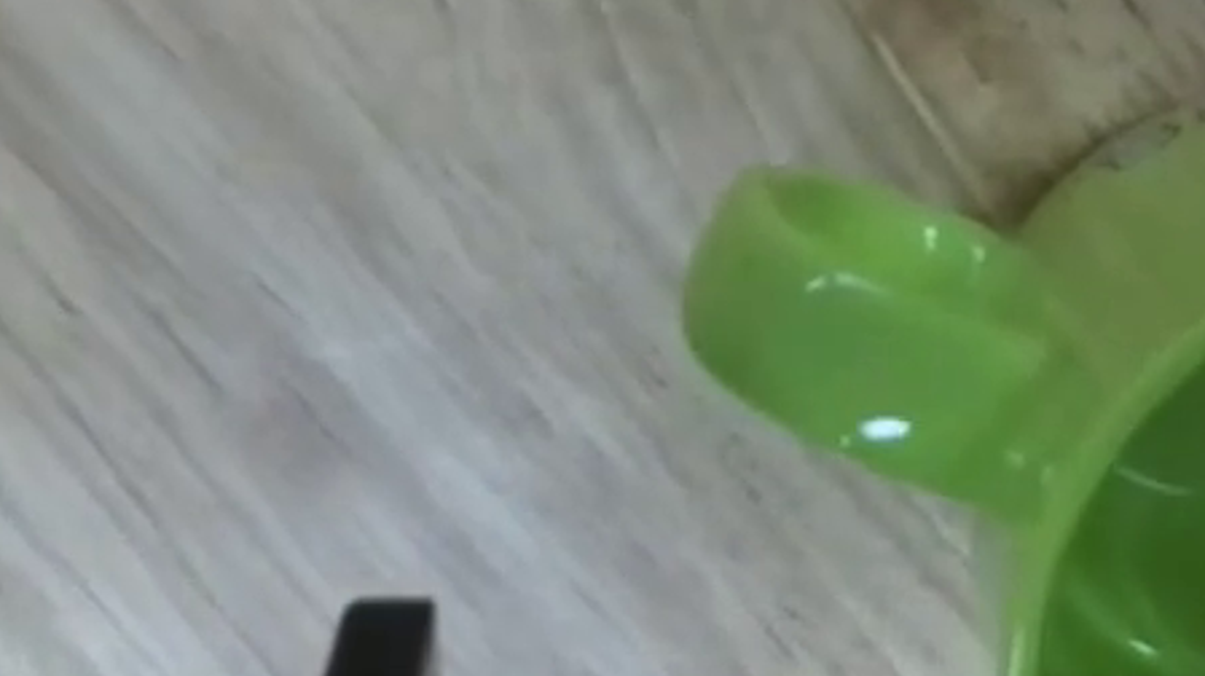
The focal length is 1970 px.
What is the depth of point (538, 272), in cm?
26.8
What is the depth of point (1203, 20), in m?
0.248
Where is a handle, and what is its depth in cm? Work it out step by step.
Location: (868, 315)
Edges: (838, 451), (926, 209)
Apparent size = √((926 - 838)² + (451 - 209)²) = 258 px
True size ≈ 2.6 cm
Distance from the camera = focal length · true size / apparent size = 1970 · 2.6 / 258 = 19.9 cm
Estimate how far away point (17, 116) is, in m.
0.270
